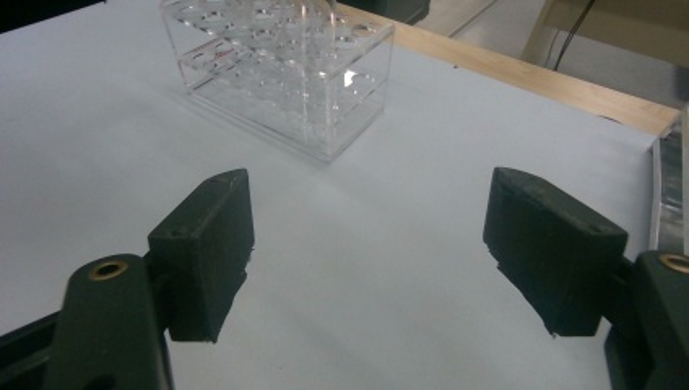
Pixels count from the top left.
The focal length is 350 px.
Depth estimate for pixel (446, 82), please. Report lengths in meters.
About 0.337 m.
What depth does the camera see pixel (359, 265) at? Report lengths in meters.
0.204 m, roughly.
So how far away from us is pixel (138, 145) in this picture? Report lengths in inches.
10.3 in from the camera.
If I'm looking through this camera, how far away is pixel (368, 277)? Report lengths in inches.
7.9 in, roughly.
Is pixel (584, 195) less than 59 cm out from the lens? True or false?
True.
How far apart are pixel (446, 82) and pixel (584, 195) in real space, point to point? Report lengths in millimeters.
Roughly 158 mm in a straight line.
